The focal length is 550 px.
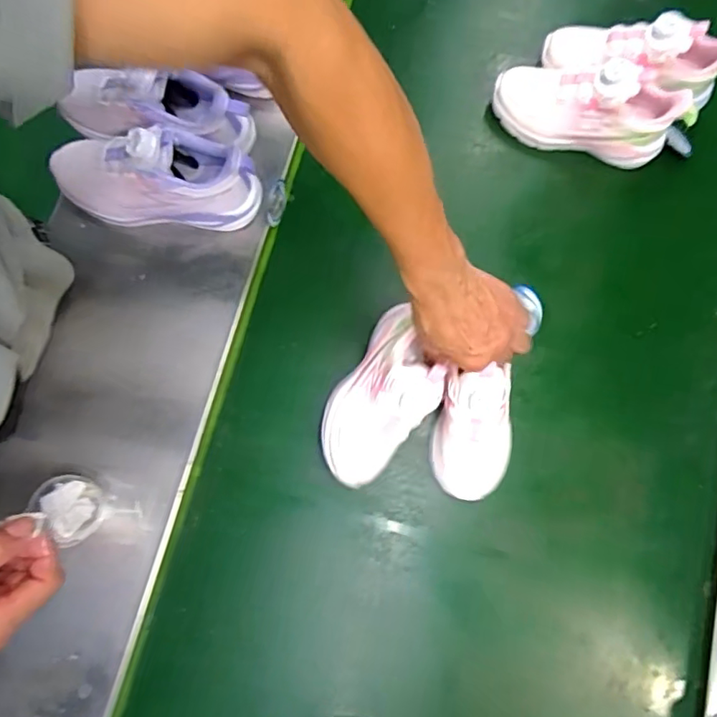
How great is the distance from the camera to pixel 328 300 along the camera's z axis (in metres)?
0.659

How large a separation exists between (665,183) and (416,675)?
25.60 inches

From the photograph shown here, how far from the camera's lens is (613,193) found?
2.206 feet

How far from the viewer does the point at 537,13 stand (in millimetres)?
727

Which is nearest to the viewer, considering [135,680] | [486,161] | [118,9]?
[118,9]

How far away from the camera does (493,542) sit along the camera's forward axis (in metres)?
0.605

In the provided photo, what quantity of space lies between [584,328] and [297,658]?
479mm

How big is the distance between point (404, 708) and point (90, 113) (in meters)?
0.713

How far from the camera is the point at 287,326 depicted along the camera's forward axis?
0.647 metres

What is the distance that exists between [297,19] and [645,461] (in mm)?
551

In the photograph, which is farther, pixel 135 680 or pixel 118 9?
pixel 135 680

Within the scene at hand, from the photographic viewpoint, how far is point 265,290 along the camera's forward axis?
2.169 feet

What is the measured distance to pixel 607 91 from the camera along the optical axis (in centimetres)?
58.9

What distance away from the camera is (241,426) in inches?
24.71

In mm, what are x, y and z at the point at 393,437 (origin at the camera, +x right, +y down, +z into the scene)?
(36, 78, 552)

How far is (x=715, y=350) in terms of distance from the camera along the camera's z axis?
2.052 feet

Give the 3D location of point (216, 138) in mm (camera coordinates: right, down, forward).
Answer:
(-151, -236, 588)

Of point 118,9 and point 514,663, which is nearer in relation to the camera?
point 118,9

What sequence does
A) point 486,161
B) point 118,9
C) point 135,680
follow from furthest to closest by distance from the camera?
point 486,161
point 135,680
point 118,9

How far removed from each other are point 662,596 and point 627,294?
1.109 feet

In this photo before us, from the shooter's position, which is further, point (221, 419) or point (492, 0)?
point (492, 0)

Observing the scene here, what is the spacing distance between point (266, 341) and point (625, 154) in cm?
48.6

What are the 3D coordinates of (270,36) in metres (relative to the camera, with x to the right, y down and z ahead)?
(-0.045, -0.167, 0.281)
